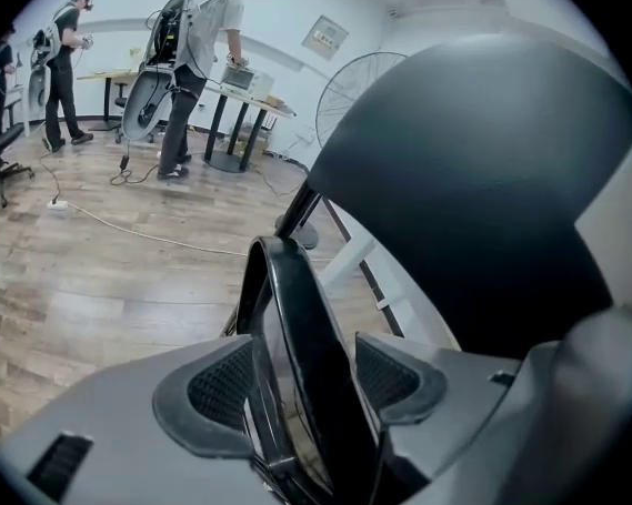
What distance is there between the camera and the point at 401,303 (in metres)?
1.285

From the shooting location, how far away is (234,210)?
4.082 feet

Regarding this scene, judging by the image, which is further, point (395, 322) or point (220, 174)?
point (220, 174)

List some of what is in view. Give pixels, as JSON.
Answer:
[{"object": "floor cable", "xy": [119, 228]}]

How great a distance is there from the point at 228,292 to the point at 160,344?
41.5cm

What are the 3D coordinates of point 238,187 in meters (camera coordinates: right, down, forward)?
(-0.747, -0.645, 1.476)

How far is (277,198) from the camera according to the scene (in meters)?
1.706

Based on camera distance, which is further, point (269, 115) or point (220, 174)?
point (269, 115)

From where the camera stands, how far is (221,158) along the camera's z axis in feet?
5.456

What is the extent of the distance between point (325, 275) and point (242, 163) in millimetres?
1770

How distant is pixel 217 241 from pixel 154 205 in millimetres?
543

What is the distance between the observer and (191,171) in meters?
1.260

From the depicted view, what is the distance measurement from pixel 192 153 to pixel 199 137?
27.00 inches

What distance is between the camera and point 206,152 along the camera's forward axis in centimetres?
144.2

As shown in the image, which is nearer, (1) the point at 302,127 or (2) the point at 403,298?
(2) the point at 403,298

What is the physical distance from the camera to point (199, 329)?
617 millimetres

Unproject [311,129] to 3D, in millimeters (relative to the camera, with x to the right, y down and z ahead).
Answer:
(-48, -2029, 2412)

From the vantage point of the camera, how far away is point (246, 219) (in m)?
1.248
